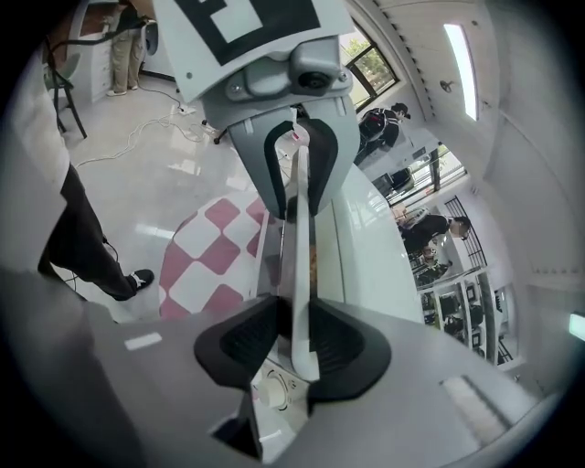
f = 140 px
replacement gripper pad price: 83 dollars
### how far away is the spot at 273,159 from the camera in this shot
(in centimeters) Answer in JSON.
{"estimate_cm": 10.7}

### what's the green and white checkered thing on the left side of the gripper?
the checkered thing is actually pinkish-red and white, and it looks like a mat or cloth.

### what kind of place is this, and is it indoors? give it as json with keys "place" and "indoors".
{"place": "workshop or lab-like room", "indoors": true}

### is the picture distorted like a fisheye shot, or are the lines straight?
distorted, like a fisheye

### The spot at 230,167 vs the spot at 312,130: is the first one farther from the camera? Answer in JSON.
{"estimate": true}

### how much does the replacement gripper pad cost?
83 dollars

